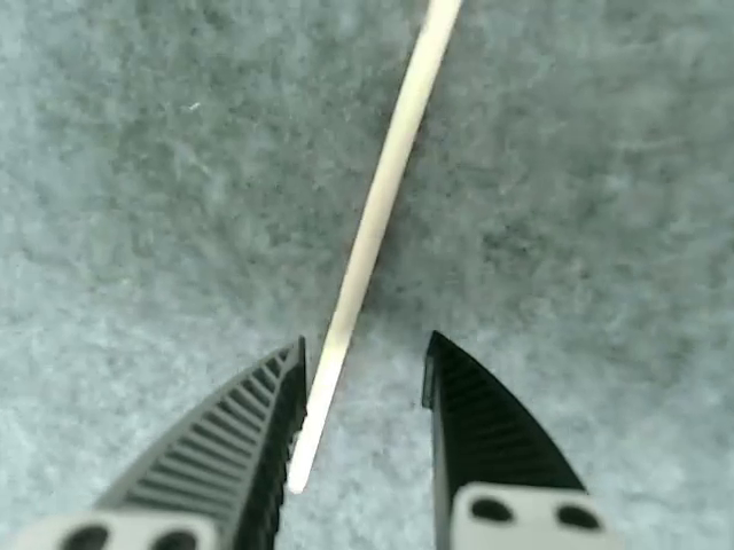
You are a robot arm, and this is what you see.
Judging by eye, the thin pale wooden chopstick at (x=380, y=218) is 146 mm from the camera.
The camera depth at the surface at (x=312, y=269) is 163 mm.
The surface at (x=133, y=356) sits 185 mm from the camera.
The camera's distance to the surface at (x=579, y=424) is greater than its distance to the surface at (x=516, y=78) by 27 mm.
Looking at the surface at (x=494, y=431) and the surface at (x=575, y=408), the one further back is the surface at (x=575, y=408).
Seen from the camera, the surface at (x=224, y=293) lies at a depth of 171 mm.
